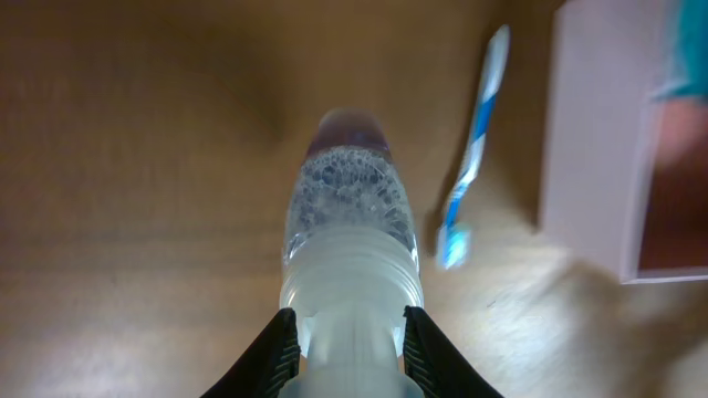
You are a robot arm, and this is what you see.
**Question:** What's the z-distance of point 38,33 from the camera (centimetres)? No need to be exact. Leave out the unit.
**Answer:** 24

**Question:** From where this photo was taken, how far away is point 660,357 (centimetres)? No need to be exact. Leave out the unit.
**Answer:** 36

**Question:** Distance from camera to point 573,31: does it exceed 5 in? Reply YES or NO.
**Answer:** YES.

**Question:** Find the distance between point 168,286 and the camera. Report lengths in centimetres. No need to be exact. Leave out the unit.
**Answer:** 29

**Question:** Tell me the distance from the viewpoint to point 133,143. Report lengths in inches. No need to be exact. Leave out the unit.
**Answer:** 10

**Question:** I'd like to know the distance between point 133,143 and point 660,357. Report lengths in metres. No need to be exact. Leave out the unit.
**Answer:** 0.53

